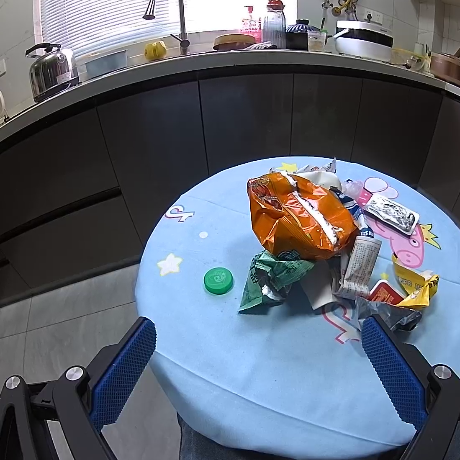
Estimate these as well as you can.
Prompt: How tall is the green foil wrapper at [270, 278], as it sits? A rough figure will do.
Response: 0.07 metres

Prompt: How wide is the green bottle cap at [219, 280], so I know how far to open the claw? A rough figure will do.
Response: 0.04 metres

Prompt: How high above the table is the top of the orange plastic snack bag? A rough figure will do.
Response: 0.10 metres

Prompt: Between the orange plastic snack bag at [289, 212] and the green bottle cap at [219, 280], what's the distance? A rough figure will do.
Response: 0.12 metres

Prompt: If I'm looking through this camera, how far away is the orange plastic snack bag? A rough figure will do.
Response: 0.31 metres

